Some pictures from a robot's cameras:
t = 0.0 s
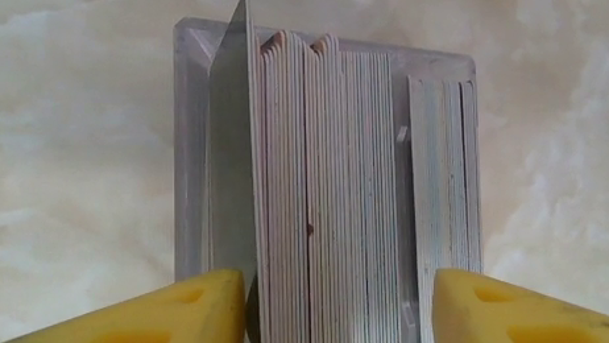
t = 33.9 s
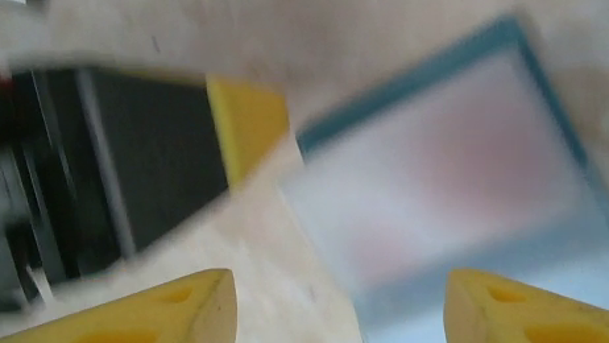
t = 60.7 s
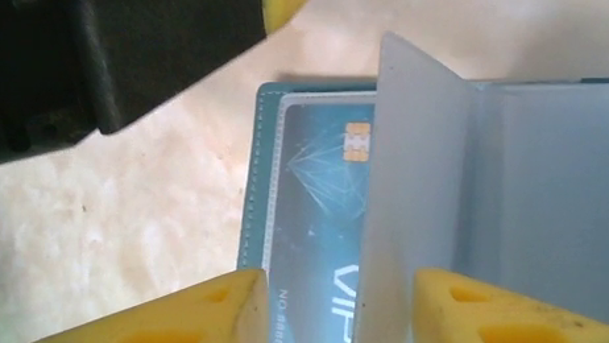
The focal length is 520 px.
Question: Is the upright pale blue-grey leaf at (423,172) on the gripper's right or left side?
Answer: Right.

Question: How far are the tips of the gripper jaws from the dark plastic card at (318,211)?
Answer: Approx. 5.7cm.

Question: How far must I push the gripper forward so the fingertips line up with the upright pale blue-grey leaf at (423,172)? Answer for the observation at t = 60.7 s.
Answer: Approx. 2.4cm.

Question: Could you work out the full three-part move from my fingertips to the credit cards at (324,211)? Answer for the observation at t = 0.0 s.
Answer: 0.3cm left; 0.5cm up; 1.8cm forward.

